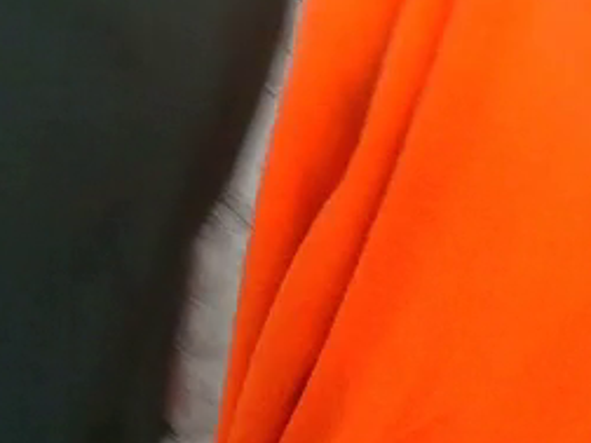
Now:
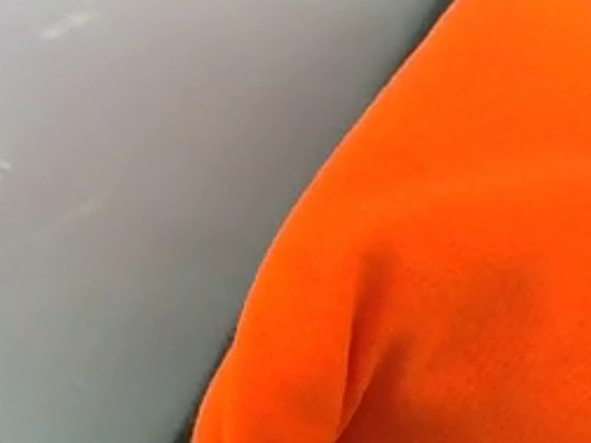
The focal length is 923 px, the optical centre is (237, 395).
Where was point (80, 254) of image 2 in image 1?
out of view
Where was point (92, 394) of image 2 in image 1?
out of view
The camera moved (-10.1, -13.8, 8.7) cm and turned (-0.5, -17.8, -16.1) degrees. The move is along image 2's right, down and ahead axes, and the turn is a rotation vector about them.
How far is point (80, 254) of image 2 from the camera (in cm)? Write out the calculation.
Match in image 1: out of view, so can't triangulate
Depth by eye ≈ 19.1 cm
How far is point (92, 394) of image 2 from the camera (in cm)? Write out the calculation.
Match in image 1: out of view, so can't triangulate
Depth by eye ≈ 22.3 cm
